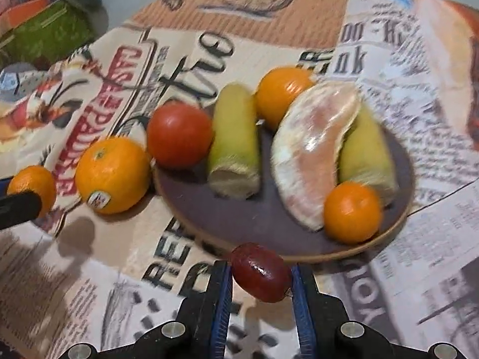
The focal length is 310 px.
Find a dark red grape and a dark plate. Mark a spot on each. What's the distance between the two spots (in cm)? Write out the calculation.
Dark red grape: pixel (260, 272), depth: about 11.7 cm
Dark plate: pixel (228, 216), depth: about 19.8 cm
Gap in the image plane: about 2.6 cm
Depth gap = 19.8 - 11.7 = 8.1 cm
Distance = sqrt(gap in the image plane^2 + depth gap^2) = sqrt(2.6^2 + 8.1^2) = 8.5 cm
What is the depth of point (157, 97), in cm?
32.0
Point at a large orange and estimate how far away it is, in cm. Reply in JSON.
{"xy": [113, 175], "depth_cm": 20.1}
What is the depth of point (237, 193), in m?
0.208
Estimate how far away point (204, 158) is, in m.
0.210
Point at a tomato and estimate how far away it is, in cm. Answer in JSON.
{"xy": [180, 135], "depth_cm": 19.3}
